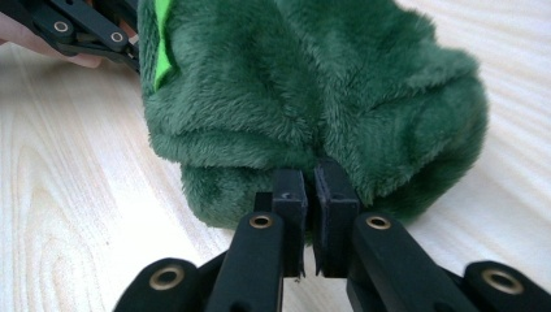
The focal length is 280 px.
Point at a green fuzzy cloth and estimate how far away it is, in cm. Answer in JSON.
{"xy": [303, 81], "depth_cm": 11.2}
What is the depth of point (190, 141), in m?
0.103
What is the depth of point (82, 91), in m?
0.210
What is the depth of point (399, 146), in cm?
10.3
